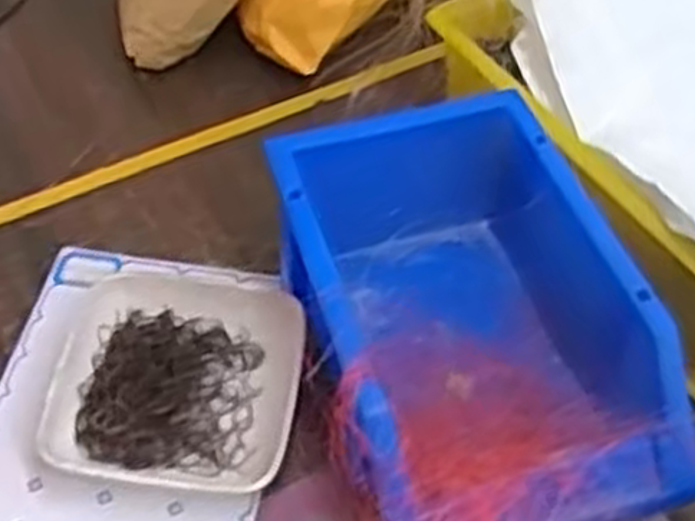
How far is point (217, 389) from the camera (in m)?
0.46
